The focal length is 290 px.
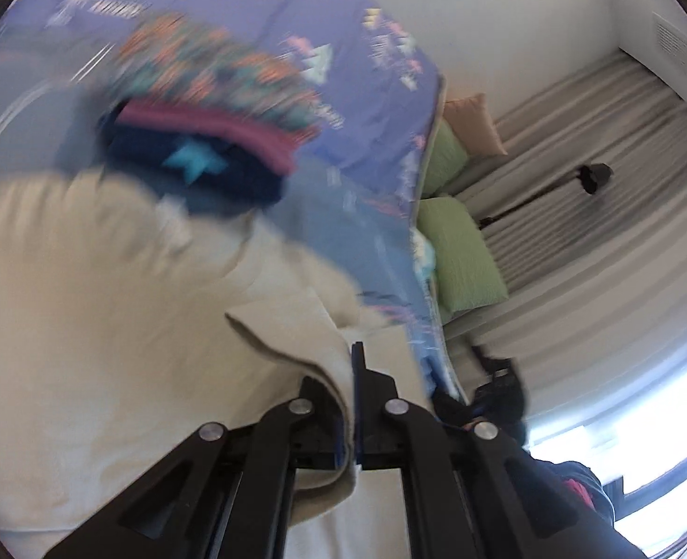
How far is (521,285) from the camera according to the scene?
112.9 centimetres

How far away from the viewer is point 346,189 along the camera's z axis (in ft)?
2.080

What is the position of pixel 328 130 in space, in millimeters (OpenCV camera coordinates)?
(-41, -396, 694)

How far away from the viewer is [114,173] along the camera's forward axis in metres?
0.172

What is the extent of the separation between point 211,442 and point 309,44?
0.888m

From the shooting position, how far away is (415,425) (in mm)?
70

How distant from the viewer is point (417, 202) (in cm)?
104.8

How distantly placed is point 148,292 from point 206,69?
0.177 m

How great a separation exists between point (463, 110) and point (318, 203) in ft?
3.562

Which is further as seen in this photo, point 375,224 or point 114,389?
point 375,224

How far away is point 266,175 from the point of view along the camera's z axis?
0.901 ft

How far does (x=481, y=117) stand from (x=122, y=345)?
56.36 inches

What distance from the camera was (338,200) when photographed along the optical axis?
54.0 cm

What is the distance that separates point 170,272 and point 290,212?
0.178 metres

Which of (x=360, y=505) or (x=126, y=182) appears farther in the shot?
(x=360, y=505)

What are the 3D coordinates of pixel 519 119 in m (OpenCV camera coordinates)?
(0.998, -0.904, 1.217)

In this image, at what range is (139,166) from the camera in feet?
0.634

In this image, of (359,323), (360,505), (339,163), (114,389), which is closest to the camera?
(114,389)

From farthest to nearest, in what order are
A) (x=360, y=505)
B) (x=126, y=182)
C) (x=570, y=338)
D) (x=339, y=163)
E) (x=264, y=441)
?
(x=570, y=338) → (x=339, y=163) → (x=360, y=505) → (x=126, y=182) → (x=264, y=441)

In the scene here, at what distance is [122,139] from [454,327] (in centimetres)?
140.5

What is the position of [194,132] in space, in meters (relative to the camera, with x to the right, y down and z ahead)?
(-0.133, -0.130, 0.207)

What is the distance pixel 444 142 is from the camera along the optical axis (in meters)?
1.139

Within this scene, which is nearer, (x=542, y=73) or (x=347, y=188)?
(x=347, y=188)
